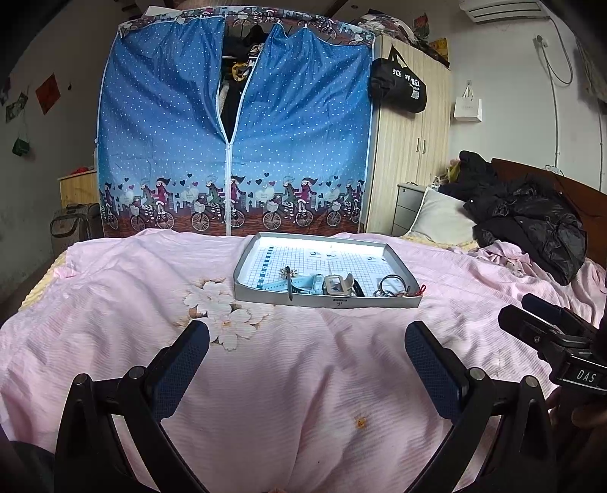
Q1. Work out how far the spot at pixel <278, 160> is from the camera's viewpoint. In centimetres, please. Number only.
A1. 105.7

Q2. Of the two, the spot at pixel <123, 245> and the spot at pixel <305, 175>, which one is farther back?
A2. spot at pixel <305, 175>

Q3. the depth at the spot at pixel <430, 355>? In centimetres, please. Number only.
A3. 8.0

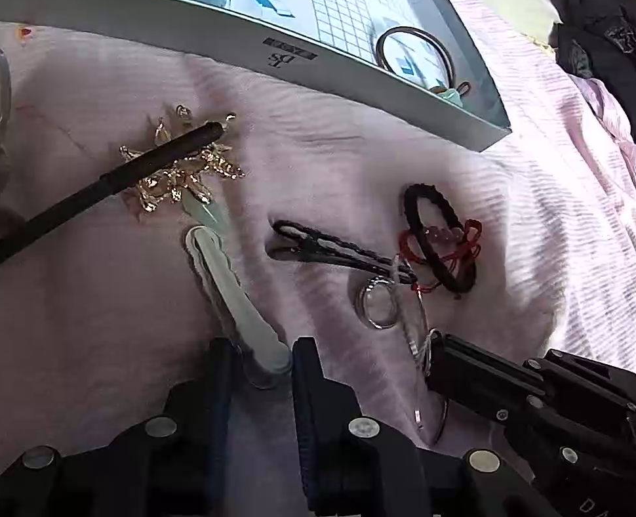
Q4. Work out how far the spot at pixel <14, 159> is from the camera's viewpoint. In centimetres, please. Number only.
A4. 9.4

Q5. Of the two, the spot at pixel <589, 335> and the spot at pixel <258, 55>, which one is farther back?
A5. spot at pixel <589, 335>

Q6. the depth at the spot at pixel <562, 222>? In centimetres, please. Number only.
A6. 28.2

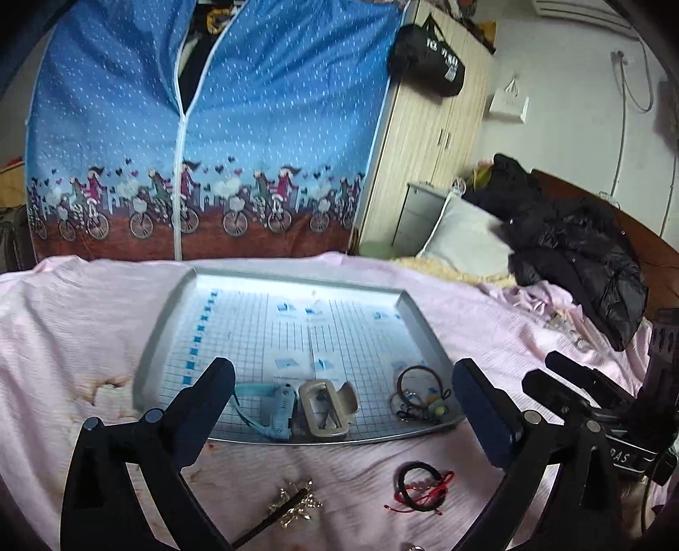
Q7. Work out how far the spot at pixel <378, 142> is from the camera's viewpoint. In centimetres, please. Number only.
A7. 104.3

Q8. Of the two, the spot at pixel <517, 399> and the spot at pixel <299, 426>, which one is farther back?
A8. spot at pixel <517, 399>

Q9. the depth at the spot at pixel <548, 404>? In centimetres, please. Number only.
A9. 10.8

